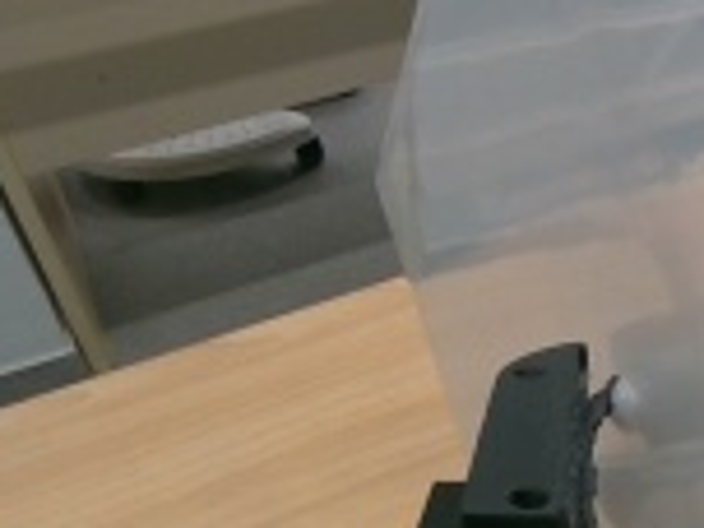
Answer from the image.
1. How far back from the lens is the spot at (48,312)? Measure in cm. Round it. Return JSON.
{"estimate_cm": 149}
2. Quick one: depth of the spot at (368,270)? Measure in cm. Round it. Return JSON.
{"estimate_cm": 168}
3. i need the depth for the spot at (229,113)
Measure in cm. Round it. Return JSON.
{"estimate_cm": 147}
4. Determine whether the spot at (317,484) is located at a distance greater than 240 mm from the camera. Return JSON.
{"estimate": true}
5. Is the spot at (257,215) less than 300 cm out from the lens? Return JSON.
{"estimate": true}
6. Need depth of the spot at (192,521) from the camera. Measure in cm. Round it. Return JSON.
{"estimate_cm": 40}
